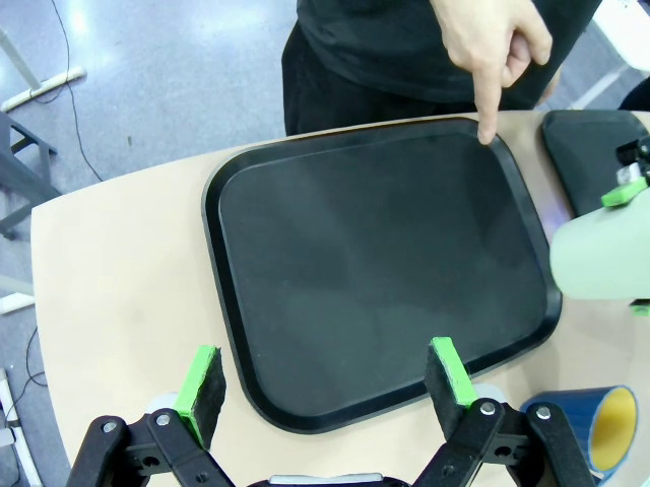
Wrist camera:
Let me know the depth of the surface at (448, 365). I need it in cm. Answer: 11.6 centimeters
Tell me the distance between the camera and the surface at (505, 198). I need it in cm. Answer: 38.2 centimeters
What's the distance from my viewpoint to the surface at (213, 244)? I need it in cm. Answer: 31.2 centimeters
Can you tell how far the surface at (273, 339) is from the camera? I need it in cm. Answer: 31.0 centimeters
